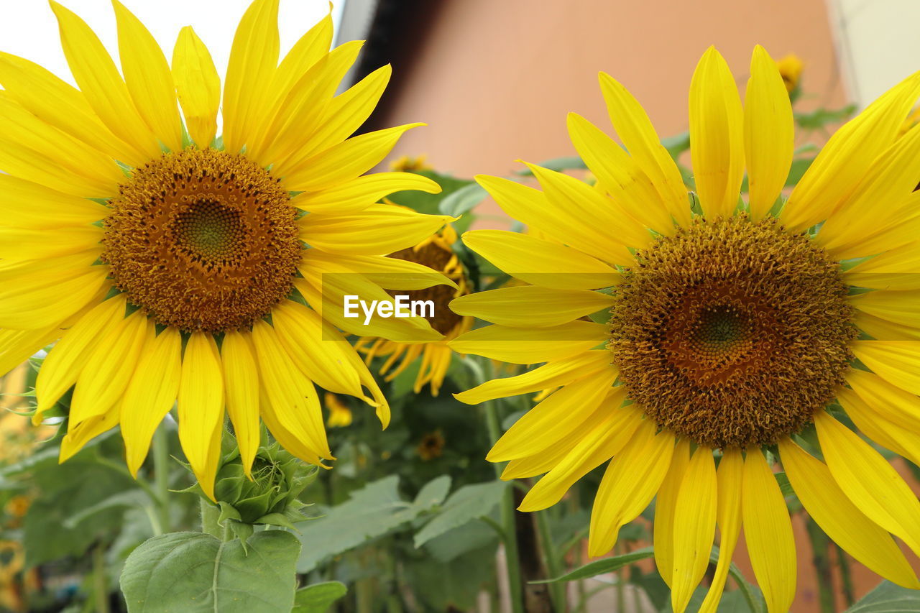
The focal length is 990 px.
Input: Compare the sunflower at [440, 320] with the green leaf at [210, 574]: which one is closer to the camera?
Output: The green leaf, I think.
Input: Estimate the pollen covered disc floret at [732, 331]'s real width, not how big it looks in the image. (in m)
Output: 0.103 meters, roughly.
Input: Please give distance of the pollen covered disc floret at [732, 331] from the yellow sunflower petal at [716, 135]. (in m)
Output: It comes to 0.096 meters.
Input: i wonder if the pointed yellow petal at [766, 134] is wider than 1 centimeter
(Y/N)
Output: Y
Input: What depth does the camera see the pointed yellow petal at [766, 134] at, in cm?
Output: Depth: 41.7 centimeters.
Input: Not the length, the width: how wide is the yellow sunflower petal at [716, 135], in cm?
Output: Roughly 2.3 centimeters.
